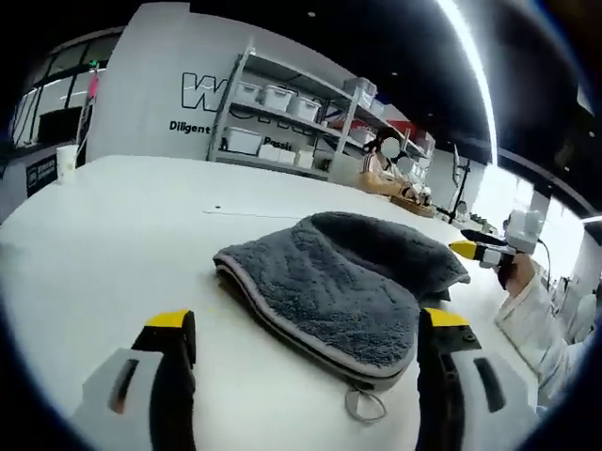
How far are the surface at (242, 112) and the surface at (450, 306) from each other? Answer: 8.8 feet
What's the distance from my viewpoint to the surface at (192, 270)? Answer: 0.6 feet
ok so the surface at (340, 223) and the surface at (305, 86), which one is further away from the camera in this shot Answer: the surface at (305, 86)
how far away is the surface at (395, 189) from the camera in this shot Answer: 4.6 feet
Give an estimate of the distance between the surface at (305, 86) and the surface at (395, 189). Answer: 6.4 feet
In the actual world, the surface at (192, 270) is how far from the surface at (340, 223)? Answer: 0.6 feet
Determine whether the surface at (225, 127) is positioned at a distance of less than 3 feet from the camera. Answer: no
What's the range from the camera to the surface at (242, 112)? Answer: 7.1 feet
